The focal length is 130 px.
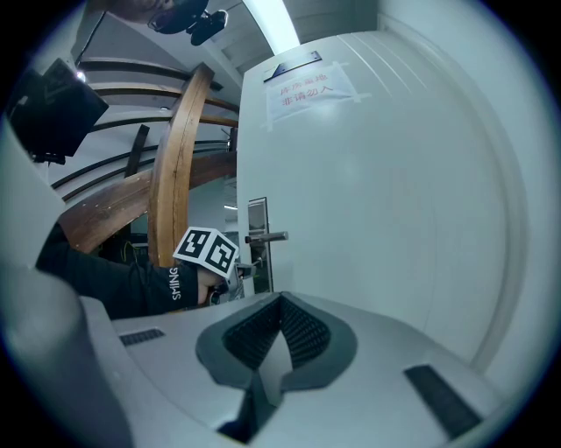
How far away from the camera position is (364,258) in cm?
27.1

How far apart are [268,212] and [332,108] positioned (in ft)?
1.219

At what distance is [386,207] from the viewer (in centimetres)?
25.3

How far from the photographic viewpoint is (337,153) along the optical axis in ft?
0.995

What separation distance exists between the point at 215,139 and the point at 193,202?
1.392 m

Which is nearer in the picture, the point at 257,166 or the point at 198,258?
the point at 198,258

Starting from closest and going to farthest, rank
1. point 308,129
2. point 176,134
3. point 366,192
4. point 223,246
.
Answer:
point 223,246 < point 366,192 < point 308,129 < point 176,134

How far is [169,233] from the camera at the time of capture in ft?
1.457

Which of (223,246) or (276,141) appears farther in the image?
(276,141)

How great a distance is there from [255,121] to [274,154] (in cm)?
20.1

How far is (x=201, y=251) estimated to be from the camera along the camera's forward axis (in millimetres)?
184

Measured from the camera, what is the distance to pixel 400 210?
23.8cm

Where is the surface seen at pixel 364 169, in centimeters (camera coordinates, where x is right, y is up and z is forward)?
(19.8, 13.3, 27.5)

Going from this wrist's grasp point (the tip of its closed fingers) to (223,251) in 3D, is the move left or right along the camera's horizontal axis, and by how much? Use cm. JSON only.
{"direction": "left", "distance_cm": 9.3}

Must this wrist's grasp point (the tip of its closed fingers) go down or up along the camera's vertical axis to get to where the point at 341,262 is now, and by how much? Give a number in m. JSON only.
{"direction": "down", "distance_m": 0.040}

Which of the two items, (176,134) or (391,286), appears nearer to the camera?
(391,286)

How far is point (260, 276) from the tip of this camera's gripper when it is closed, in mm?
309

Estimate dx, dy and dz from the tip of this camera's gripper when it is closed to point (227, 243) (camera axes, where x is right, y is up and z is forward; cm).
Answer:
(-9.0, 1.8, 11.8)

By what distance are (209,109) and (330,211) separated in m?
3.073

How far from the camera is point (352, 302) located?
0.898 feet

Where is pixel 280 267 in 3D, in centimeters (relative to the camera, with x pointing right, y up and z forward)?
(-0.2, -12.3, 36.6)

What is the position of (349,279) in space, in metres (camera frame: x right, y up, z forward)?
(0.162, -0.133, 0.284)

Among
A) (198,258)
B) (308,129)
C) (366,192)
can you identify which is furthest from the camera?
(308,129)

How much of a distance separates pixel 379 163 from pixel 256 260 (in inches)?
16.84

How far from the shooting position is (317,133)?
0.327 m

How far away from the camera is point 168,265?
420 mm

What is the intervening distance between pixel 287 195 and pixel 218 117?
97.3 cm
